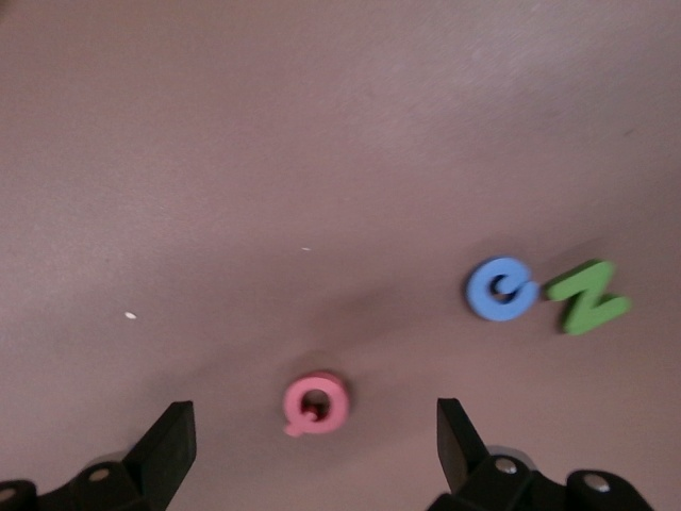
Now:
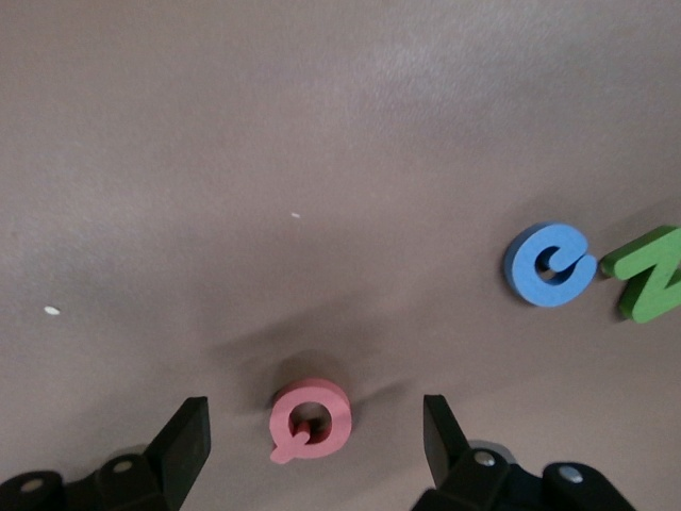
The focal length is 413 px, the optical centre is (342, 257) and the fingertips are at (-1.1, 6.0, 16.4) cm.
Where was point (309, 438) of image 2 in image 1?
[316, 417]
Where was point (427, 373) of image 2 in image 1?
[406, 370]
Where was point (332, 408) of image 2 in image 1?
[333, 395]
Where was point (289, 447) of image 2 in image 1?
[300, 424]
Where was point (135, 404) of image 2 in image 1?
[186, 386]
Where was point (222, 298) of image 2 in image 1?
[251, 309]
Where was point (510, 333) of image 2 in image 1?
[471, 341]
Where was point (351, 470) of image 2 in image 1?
[349, 444]
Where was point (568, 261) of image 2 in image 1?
[514, 286]
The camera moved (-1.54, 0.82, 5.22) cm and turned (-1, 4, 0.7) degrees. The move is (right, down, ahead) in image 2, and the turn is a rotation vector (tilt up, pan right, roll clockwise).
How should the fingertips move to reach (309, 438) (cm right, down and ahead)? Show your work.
In image 1: (316, 417)
Lens distortion: small
Without the rotation = (316, 417) rotated by (1, -4, -0.7) degrees = (289, 410)
Shift in y = 410 - 438 = -28 px
Pixels from centre = 410 - 257 = 153 px
Depth = (focal length * move down - pixels from centre * move ahead) / shift = (413 * 0.82 - 153 * 5.22) / (-28) = (338.66 - 798.66) / (-28) = -460 / (-28) = 16.4 cm
Right of the camera = (x - centre x) * depth / focal length = (309 - 342) * 16.4 / 413 = -1.3 cm
Down from the camera = (y - centre y) * depth / focal length = (438 - 257) * 16.4 / 413 = 7.2 cm
From the fingertips = (right, down, depth) - fingertips = (-1.3, 7.2, 16.4) - (-1.1, 6.0, 16.4) = (-0.2, 1.2, 0.0) cm
If I closed now, would that point be between the fingertips? maybe
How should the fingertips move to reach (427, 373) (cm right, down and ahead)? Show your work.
In image 1: (406, 370)
Lens distortion: small
Without the rotation = (406, 370) rotated by (1, -4, -0.7) degrees = (378, 361)
Shift in x = 378 - 427 = -49 px
Pixels from centre = 378 - 342 = 36 px
Depth = (focal length * move right - pixels from centre * move ahead) / shift = (413 * (-1.54) - 36 * 5.22) / (-49) = (-636.02 - 187.92) / (-49) = -823.94 / (-49) = 16.8 cm
Right of the camera = (x - centre x) * depth / focal length = (427 - 342) * 16.8 / 413 = 3.5 cm
Down from the camera = (y - centre y) * depth / focal length = (373 - 257) * 16.8 / 413 = 4.7 cm
From the fingertips = (right, down, depth) - fingertips = (3.5, 4.7, 16.8) - (-1.1, 6.0, 16.4) = (4.6, -1.3, 0.4) cm
If I closed now, would that point be between the fingertips? maybe
